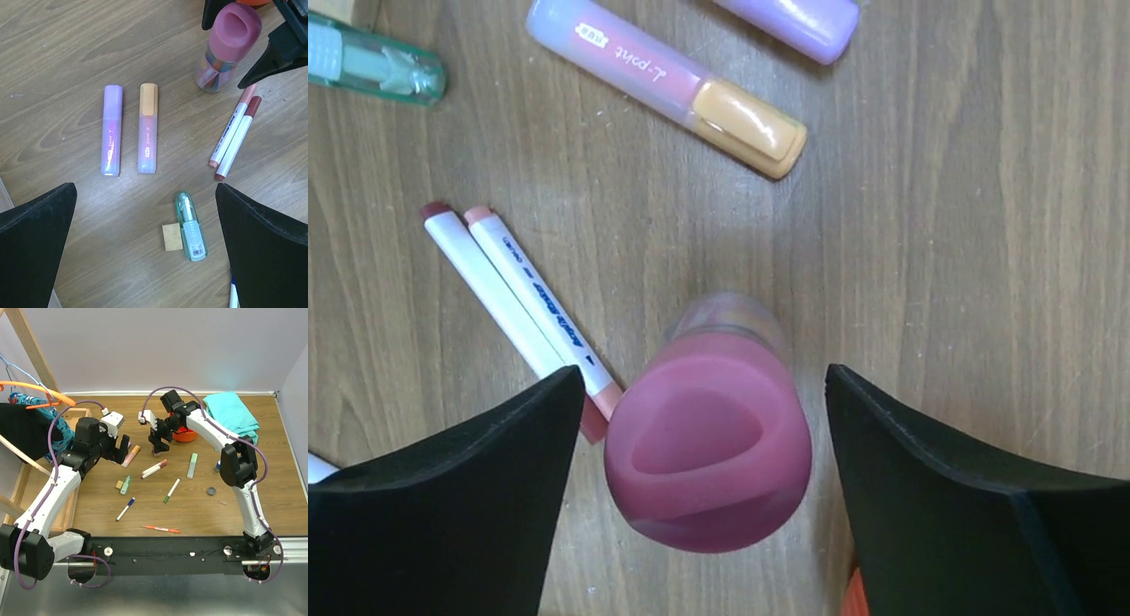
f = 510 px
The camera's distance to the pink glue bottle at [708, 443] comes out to 3.6 inches.
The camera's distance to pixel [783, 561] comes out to 9.2 inches.
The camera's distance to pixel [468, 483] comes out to 3.3 inches.
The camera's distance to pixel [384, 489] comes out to 2.5 inches.
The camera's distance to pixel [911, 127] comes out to 8.2 inches.
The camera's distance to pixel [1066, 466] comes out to 8.8 inches.
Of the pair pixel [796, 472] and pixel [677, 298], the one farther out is pixel [677, 298].
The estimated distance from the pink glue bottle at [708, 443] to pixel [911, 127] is 6.8 inches.
